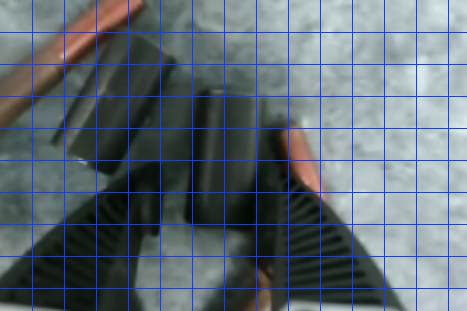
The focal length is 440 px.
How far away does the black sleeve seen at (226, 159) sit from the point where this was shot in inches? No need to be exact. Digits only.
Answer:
4
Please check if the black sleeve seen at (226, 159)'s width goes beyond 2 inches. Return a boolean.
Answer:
False
